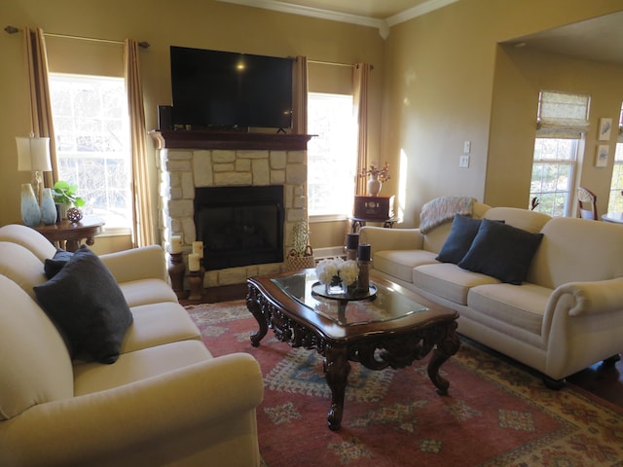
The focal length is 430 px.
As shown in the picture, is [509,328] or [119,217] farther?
[119,217]

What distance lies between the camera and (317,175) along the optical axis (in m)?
5.40

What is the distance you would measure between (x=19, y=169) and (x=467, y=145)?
4.03 meters

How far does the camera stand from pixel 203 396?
133 centimetres

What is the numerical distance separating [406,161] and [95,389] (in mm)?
4373

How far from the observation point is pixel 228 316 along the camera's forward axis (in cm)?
350

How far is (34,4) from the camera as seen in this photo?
12.4 ft

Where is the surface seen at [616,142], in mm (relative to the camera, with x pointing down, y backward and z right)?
(-1171, -5496, 3926)

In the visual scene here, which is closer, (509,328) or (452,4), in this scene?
(509,328)

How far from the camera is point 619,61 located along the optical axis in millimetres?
5023

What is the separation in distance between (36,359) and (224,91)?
3496 mm

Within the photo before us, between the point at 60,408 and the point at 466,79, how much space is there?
14.2 ft

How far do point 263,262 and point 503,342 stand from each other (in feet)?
8.69

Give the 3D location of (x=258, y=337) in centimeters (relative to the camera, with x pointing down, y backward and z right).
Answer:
(72, -295, -37)

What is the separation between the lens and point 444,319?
7.25 feet

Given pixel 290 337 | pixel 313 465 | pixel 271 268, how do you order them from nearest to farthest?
pixel 313 465, pixel 290 337, pixel 271 268

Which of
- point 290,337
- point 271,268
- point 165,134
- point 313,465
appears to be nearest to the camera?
point 313,465

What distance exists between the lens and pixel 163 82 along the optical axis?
4289mm

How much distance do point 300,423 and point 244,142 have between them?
115 inches

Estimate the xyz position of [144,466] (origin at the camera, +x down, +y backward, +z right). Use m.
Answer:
(0.75, -1.37, -0.54)

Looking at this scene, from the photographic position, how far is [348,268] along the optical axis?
242 cm

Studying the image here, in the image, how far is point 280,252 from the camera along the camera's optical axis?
15.5ft

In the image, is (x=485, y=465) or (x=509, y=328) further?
(x=509, y=328)
